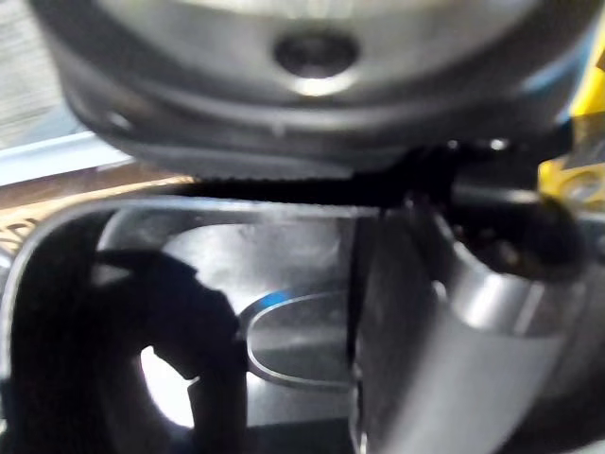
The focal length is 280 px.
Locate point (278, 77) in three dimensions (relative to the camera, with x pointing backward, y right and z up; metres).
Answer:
(-0.073, -0.009, 0.043)

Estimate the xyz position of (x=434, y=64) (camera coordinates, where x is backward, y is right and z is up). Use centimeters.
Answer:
(-7.0, 3.0, 4.4)

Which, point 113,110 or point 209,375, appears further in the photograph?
point 209,375

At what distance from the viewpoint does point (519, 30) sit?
0.072 meters

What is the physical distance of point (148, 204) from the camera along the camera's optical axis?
0.068m

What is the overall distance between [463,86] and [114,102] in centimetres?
8.9

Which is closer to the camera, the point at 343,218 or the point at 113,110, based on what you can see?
the point at 113,110

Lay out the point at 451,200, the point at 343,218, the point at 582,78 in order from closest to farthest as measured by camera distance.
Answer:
the point at 451,200 < the point at 582,78 < the point at 343,218

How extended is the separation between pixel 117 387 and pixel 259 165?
0.426 feet

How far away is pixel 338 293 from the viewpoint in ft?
0.509

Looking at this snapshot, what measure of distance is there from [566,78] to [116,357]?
0.195m

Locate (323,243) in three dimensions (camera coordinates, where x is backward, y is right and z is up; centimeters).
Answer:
(-14.0, 0.4, 0.0)

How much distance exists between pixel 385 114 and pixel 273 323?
0.432 feet

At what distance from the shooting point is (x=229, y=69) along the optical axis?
73 mm

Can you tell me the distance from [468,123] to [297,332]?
142 millimetres

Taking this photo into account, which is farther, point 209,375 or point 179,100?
point 209,375

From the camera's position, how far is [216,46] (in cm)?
7.3

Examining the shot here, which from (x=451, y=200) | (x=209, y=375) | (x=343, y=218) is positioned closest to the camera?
(x=451, y=200)

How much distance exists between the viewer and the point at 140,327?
0.138m

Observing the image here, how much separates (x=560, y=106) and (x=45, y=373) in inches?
6.83

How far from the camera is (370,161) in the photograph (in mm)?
70

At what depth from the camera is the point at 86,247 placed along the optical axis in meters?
0.097

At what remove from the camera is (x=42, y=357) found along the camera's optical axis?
8.9 cm
